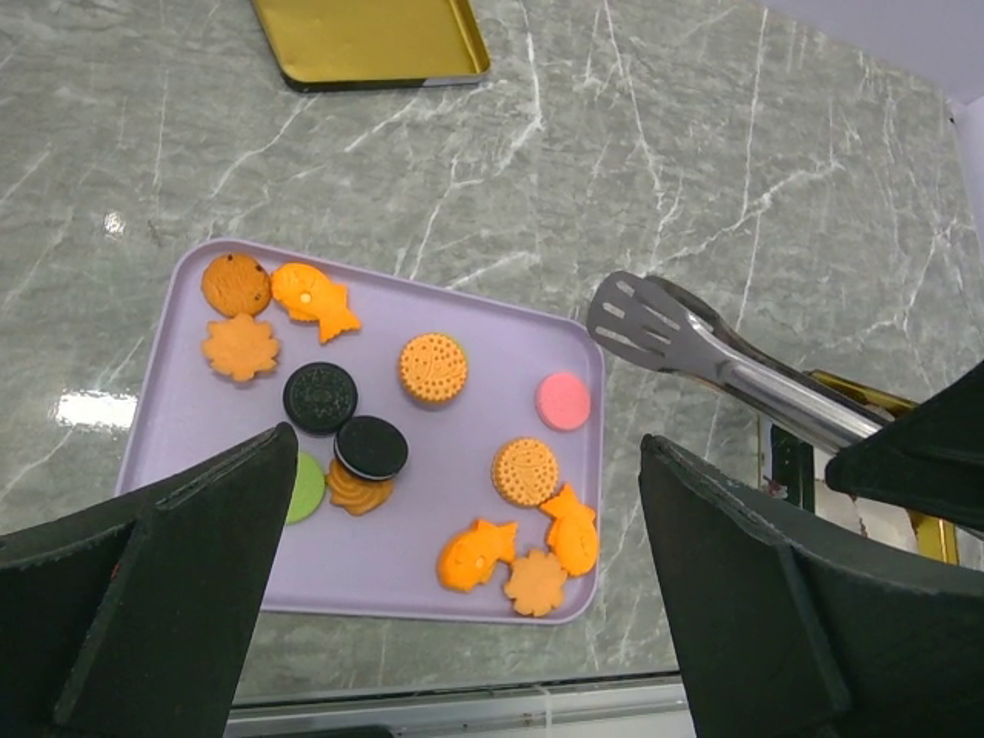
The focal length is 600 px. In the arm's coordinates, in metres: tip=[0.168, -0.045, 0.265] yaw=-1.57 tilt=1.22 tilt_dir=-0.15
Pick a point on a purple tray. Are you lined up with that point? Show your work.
Purple tray: pixel (343, 565)
Where the gripper would land if lowered vertically: (319, 512)
Gap right in the image ≈ 0.018 m
Gap up in the image ≈ -0.031 m
Image right, in the arm's axes = (cos(yaw), sin(yaw)) = (cos(-1.57), sin(-1.57)) = (0.001, -1.000)
Image up, in the arm's axes = (-sin(yaw), cos(yaw)) = (1.000, 0.001)
Move = gap right * image right + gap up * image up = 0.018 * (0.001, -1.000) + (-0.031) * (1.000, 0.001) = (-0.031, -0.018) m
Goal = tip + move = (0.168, -0.045) + (-0.031, -0.018) = (0.137, -0.063) m
Distance to move = sqrt((-0.031)^2 + (-0.018)^2) = 0.036 m
Lined up (within 0.02 m)? 0.036 >= 0.02, so no
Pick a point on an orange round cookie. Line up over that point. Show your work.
Orange round cookie: pixel (525, 468)
Where the gripper would land if lowered vertically: (319, 512)
Gap right in the image ≈ 0.136 m
Gap up in the image ≈ 0.036 m
Image right, in the arm's axes = (cos(yaw), sin(yaw)) = (cos(-1.57), sin(-1.57)) = (0.001, -1.000)
Image up, in the arm's axes = (-sin(yaw), cos(yaw)) = (1.000, 0.001)
Move = gap right * image right + gap up * image up = 0.136 * (0.001, -1.000) + 0.036 * (1.000, 0.001) = (0.036, -0.136) m
Goal = tip + move = (0.168, -0.045) + (0.036, -0.136) = (0.204, -0.181) m
Distance to move = sqrt(0.036^2 + (-0.136)^2) = 0.141 m
Already lined up (within 0.02 m)? 0.141 >= 0.02, so no
